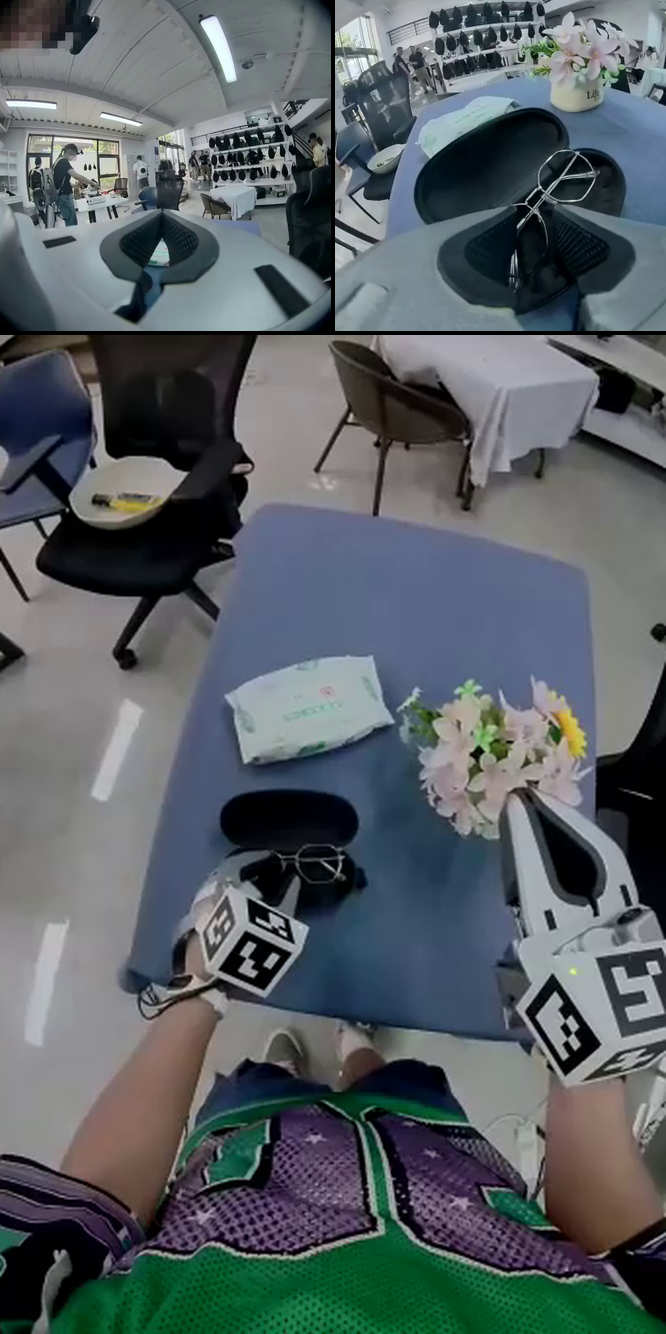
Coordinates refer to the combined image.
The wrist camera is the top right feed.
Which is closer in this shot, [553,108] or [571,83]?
[571,83]

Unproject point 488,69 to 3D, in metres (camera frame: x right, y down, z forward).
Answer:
(-0.294, -1.633, 2.071)

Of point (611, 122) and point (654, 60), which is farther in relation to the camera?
point (654, 60)

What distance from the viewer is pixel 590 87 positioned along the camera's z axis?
0.20m

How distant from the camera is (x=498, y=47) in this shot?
1854 mm

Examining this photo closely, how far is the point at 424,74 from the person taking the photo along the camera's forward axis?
3.54m

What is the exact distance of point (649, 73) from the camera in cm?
74.3

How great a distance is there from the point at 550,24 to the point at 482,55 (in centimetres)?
545.7

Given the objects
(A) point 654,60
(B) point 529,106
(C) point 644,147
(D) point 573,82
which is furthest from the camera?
(A) point 654,60

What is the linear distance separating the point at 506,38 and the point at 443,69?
3.890ft

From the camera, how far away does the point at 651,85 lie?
0.79 m

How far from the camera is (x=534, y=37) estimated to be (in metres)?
1.82

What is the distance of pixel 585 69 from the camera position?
0.517 feet

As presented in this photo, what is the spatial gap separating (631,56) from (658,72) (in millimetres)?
3708

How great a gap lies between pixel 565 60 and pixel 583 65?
32 millimetres

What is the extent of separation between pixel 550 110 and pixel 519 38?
2626mm

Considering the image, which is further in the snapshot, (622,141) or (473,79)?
(473,79)

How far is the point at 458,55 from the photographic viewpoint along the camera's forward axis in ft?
5.96

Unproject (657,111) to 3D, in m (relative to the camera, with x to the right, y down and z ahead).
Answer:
(0.354, -0.110, 0.165)

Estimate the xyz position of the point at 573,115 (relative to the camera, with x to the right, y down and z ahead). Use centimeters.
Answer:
(14.7, -9.9, 23.9)

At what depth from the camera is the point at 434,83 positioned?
11.744 ft

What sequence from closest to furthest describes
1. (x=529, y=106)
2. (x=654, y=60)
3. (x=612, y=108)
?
(x=612, y=108)
(x=529, y=106)
(x=654, y=60)

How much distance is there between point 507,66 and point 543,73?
253.0 cm
